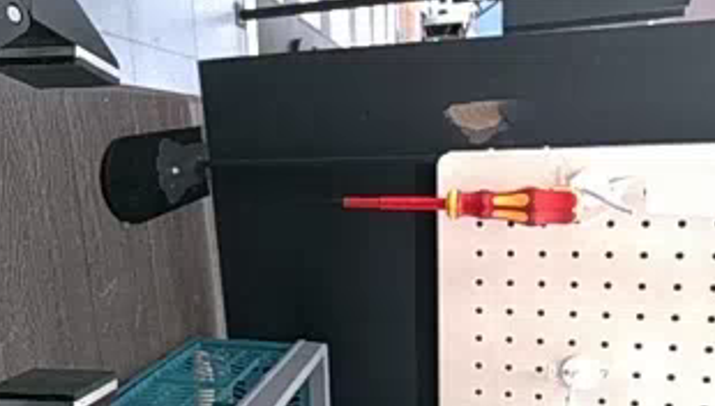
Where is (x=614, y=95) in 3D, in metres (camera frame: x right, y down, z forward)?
(0.245, -0.102, 0.488)

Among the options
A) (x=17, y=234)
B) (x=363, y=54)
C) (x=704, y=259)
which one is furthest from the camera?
(x=363, y=54)

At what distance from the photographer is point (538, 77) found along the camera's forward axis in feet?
1.645

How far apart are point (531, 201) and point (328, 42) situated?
74.88 inches

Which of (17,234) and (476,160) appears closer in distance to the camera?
(17,234)

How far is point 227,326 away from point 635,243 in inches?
17.94

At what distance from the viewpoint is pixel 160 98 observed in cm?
51.0

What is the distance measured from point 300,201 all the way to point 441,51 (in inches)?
8.63

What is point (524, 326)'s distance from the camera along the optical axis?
488 millimetres

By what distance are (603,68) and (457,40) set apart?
14.0cm

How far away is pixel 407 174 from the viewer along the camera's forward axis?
1.761 ft

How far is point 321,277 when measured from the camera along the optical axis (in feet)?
1.872

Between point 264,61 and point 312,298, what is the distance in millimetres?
275

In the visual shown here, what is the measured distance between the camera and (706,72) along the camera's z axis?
0.470 meters

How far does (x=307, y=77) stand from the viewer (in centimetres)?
55.2

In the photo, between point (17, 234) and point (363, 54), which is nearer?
point (17, 234)

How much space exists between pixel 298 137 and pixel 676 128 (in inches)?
14.74

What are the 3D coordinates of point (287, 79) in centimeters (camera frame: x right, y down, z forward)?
(-7.9, -13.6, 55.8)

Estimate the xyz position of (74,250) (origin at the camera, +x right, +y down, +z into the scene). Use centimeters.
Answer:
(-22.7, 3.8, 38.9)

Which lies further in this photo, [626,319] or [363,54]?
[363,54]

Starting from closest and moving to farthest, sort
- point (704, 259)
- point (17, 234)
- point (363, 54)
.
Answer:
point (17, 234)
point (704, 259)
point (363, 54)

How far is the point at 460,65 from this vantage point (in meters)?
0.516

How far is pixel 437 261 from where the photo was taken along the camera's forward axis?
0.535m
